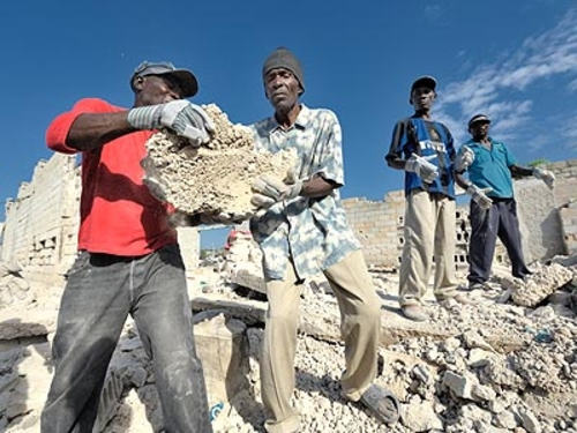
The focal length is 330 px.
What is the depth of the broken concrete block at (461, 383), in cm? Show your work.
Opposite edges: (442, 378), (474, 388)
Real size ≈ 17.2 cm
Size in the image = sqrt((474 - 442)^2 + (388 - 378)^2) = 34 px
Distance = focal length * real size / size in the image = 330 * 17.2 / 34 = 166.9 cm
